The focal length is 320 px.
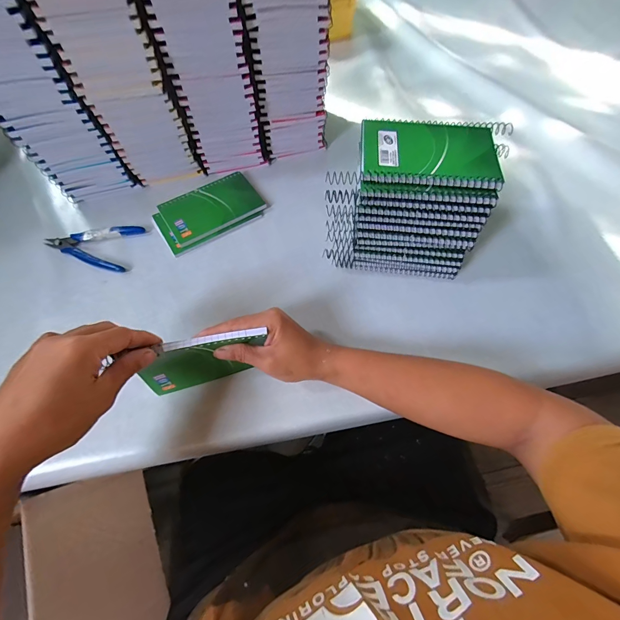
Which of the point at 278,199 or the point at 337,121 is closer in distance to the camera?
the point at 278,199

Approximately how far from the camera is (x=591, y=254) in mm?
415

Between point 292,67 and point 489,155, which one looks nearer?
point 489,155

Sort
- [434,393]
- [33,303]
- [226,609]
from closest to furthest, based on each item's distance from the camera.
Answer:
[434,393], [226,609], [33,303]

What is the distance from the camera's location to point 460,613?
0.201m

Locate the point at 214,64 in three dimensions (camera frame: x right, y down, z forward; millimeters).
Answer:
(-109, -280, 371)

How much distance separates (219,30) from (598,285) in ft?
1.758

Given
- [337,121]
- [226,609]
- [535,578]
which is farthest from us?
[337,121]

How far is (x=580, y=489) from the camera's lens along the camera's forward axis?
0.734ft

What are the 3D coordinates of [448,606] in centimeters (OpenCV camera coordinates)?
(8.9, 19.1, 20.9)

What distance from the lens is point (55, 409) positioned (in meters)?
0.209

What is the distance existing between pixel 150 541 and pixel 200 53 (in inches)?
24.57

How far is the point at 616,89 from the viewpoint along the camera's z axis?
25.03 inches

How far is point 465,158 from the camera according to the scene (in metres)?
0.305

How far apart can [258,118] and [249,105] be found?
3.7cm

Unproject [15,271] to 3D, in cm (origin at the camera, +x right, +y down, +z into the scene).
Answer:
(-37.6, -4.9, 41.4)

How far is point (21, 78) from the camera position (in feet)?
1.094

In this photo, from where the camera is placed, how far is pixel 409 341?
1.269 feet

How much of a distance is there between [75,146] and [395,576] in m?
0.561

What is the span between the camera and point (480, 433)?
0.984 feet

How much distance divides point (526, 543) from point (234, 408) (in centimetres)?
28.2

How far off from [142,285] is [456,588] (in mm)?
422

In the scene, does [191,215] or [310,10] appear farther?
[191,215]
